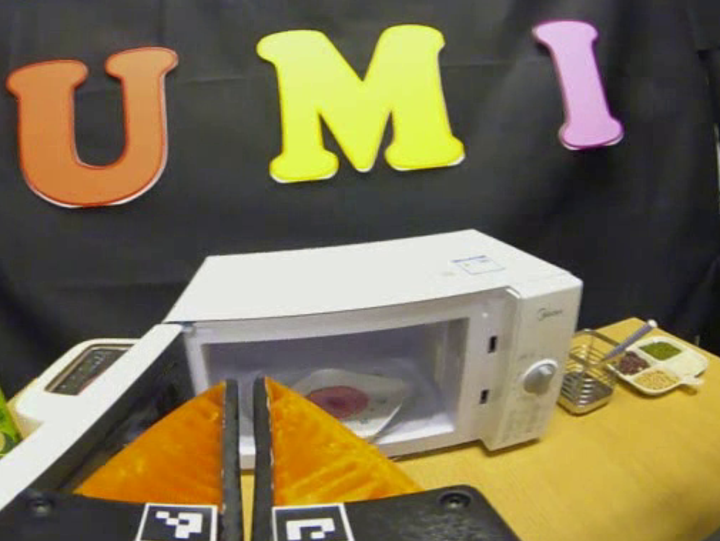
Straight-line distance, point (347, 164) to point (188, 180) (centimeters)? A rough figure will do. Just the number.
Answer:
26
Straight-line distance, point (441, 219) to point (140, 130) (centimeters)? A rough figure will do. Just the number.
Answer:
53
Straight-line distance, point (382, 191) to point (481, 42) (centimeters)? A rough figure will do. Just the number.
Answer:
37
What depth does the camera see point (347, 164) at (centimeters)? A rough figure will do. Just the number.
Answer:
73
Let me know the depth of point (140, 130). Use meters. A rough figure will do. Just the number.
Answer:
0.62
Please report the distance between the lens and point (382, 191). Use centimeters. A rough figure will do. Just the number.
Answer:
75
